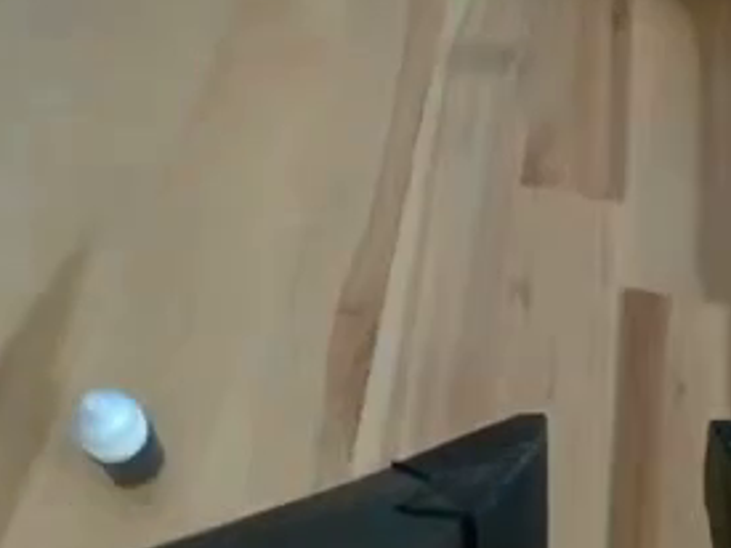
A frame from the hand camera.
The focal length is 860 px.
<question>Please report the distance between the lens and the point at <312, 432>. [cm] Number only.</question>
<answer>29</answer>
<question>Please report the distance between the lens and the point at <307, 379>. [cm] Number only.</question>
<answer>30</answer>
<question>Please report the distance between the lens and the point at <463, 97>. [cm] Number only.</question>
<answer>37</answer>
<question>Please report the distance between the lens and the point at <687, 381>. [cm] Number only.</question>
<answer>30</answer>
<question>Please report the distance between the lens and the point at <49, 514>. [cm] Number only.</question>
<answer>28</answer>
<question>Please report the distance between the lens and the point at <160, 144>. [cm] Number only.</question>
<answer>35</answer>
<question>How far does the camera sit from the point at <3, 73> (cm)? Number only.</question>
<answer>37</answer>
